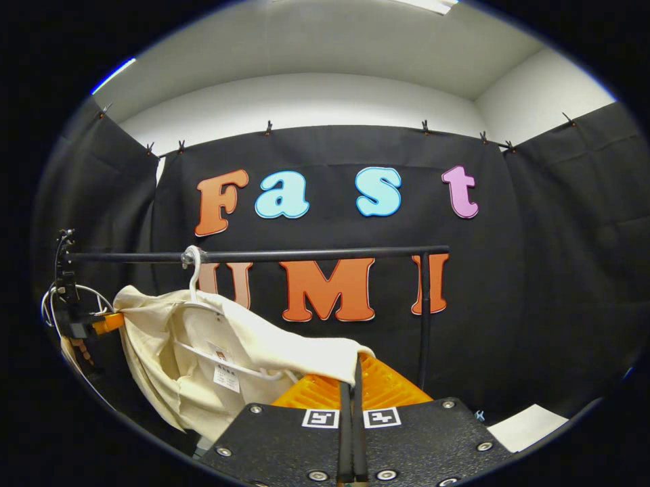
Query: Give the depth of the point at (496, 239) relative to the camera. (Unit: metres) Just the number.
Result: 0.836
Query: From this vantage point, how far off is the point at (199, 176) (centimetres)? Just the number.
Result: 95.7
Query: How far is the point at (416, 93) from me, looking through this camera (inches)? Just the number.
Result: 51.9
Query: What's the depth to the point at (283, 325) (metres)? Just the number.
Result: 0.806
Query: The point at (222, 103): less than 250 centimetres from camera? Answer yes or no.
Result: yes
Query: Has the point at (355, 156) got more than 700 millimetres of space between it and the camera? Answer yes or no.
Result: yes
